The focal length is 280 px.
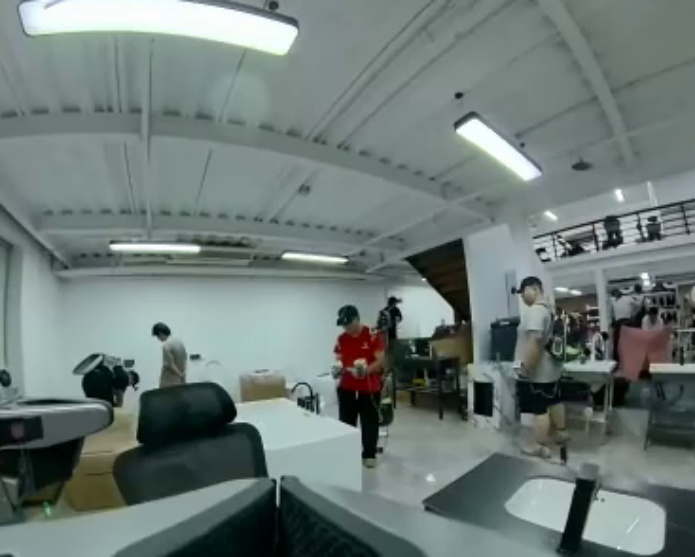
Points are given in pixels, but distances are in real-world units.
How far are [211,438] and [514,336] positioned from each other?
13.076 ft

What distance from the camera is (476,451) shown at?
101.13 inches

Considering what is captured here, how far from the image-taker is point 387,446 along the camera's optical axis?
2.87 m

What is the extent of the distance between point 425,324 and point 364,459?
12.195 feet

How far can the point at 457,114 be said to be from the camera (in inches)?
89.07

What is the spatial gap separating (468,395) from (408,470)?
163.8 centimetres

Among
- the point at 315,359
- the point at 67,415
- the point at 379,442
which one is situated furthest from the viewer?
the point at 315,359

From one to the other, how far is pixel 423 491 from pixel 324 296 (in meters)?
4.15

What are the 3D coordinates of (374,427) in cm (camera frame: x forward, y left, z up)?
(243.1, -28.8, -135.4)

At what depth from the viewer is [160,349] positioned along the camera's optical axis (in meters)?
3.87

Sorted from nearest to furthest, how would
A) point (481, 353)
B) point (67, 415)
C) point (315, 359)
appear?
point (67, 415)
point (481, 353)
point (315, 359)

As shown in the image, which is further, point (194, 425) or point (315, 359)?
point (315, 359)

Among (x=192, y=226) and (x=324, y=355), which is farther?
(x=324, y=355)

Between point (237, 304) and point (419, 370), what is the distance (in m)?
3.35

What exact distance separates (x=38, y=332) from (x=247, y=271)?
3.30m

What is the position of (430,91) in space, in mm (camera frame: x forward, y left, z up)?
(2011, -641, 1371)

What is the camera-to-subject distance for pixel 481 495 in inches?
26.87

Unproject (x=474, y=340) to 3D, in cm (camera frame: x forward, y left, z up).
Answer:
(419.3, -193.1, -86.2)

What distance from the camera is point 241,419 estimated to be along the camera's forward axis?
7.017 ft

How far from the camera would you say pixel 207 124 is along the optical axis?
6.361 feet

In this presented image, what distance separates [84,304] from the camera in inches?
131.79

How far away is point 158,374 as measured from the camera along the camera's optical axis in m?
3.75

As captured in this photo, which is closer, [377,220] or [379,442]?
[379,442]
